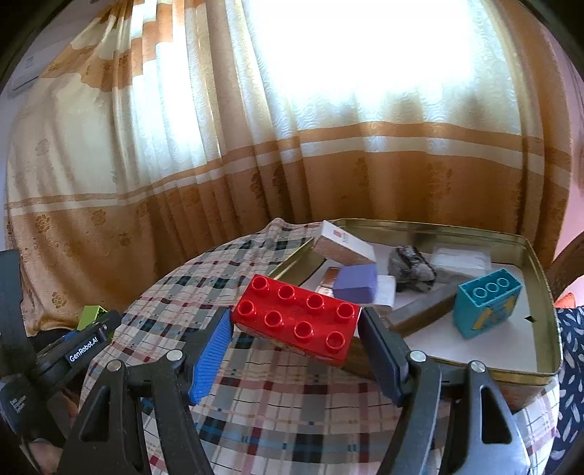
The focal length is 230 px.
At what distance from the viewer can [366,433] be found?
0.117 metres

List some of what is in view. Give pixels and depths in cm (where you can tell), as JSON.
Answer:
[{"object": "purple block", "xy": [356, 283], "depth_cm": 20.3}, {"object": "teal brick", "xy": [487, 303]}, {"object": "red eight-stud brick", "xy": [298, 318], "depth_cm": 10.6}, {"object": "dark patterned sleeve", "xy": [569, 384]}, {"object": "gold metal tin", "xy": [544, 300]}]

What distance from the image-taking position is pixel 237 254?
0.401 meters

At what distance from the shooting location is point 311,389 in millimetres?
164

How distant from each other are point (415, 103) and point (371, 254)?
1.195 feet

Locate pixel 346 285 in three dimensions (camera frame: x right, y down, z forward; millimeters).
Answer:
(48, 31, 204)

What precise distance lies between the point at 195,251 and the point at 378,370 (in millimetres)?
1124

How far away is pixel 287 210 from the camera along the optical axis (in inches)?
25.96

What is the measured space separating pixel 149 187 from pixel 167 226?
251 millimetres

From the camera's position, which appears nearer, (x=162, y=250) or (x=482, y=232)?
(x=482, y=232)

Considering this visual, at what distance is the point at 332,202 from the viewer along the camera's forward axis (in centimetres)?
54.5

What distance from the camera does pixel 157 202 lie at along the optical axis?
1.031 m

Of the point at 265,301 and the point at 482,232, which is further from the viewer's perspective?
the point at 482,232

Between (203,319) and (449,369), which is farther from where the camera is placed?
(203,319)

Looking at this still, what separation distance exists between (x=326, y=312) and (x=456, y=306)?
0.142 metres

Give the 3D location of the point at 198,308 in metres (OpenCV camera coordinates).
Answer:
(-0.135, 0.080, 0.290)

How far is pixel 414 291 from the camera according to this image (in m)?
0.220

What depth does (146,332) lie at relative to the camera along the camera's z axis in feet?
0.823
